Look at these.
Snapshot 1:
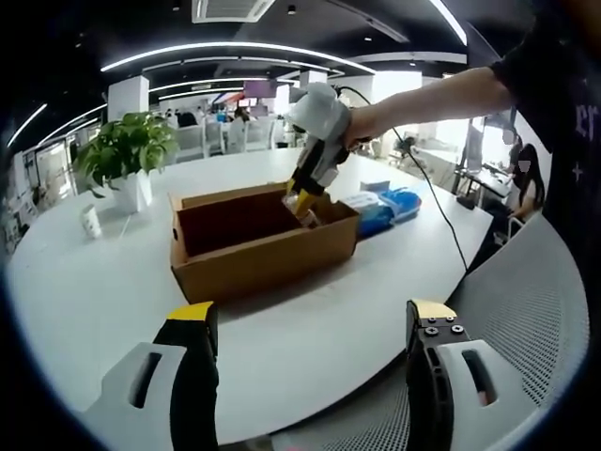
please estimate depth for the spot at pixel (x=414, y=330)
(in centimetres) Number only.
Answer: 8.1
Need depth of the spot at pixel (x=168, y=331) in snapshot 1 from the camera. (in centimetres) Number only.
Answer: 6.7
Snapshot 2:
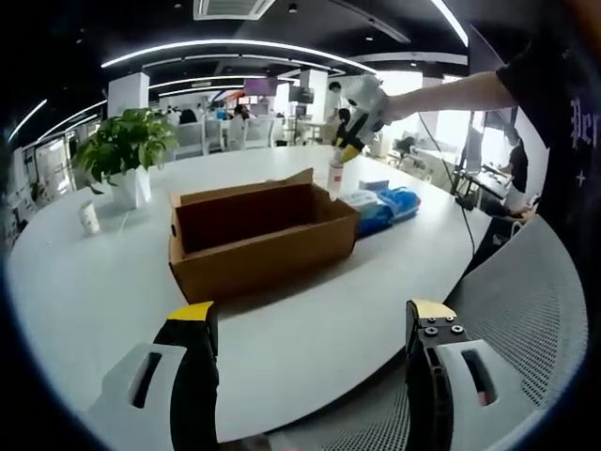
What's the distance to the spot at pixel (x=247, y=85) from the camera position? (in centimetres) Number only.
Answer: 274.1
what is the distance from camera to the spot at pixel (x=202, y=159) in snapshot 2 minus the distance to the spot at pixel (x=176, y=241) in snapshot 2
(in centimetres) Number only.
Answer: 68.6
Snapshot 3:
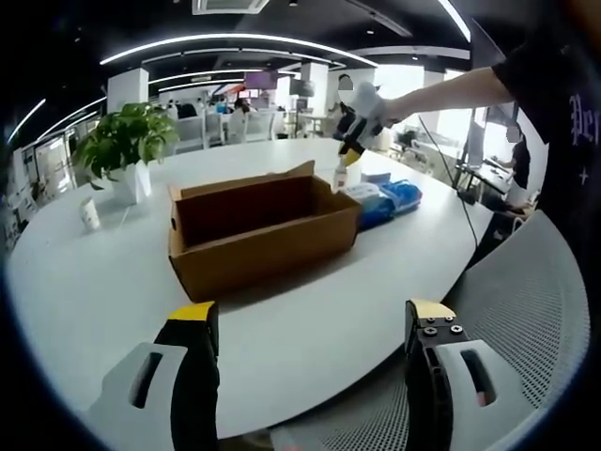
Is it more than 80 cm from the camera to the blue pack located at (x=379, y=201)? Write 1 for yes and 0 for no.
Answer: 0
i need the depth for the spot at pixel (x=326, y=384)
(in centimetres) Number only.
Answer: 16.0
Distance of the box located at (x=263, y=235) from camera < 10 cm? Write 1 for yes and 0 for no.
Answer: 0
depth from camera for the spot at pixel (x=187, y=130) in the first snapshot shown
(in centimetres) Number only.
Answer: 191.1
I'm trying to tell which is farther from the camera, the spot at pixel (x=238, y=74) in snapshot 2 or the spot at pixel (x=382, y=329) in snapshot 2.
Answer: spot at pixel (x=238, y=74) in snapshot 2
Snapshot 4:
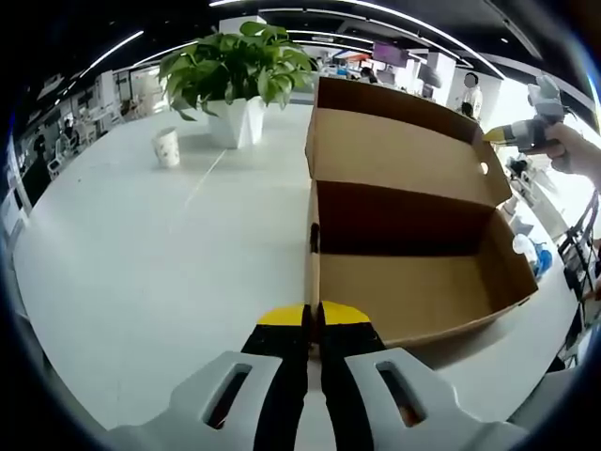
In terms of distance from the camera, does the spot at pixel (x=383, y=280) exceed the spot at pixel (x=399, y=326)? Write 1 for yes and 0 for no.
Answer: 1
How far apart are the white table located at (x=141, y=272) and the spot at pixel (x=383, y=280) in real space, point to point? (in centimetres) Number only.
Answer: 31.1
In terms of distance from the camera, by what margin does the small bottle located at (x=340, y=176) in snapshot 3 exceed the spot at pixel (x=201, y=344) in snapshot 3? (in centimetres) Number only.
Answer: 41.2
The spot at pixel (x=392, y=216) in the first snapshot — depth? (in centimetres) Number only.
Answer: 45.3
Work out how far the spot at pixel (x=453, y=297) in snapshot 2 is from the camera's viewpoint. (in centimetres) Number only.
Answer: 27.7
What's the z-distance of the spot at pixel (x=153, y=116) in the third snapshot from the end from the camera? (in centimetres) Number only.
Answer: 41.1
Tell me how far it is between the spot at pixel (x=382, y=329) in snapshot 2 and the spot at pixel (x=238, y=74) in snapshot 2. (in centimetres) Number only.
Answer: 732.5
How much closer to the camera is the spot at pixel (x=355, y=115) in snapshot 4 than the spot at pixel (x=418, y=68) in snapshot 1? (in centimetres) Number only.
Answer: 331.3
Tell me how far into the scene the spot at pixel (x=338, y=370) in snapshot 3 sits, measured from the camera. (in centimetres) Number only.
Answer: 17.5
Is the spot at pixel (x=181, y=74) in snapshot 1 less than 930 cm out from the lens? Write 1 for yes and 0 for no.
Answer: 1
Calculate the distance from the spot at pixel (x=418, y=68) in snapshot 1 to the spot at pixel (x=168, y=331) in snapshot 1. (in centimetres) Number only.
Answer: 610.6
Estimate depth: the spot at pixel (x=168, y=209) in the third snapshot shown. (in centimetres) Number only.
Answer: 43.3
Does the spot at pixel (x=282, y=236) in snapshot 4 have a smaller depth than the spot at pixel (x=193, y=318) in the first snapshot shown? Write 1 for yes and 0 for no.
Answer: 0
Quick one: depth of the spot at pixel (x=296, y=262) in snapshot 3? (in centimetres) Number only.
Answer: 29.8
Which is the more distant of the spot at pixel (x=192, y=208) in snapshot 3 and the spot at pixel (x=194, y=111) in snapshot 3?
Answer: spot at pixel (x=194, y=111) in snapshot 3
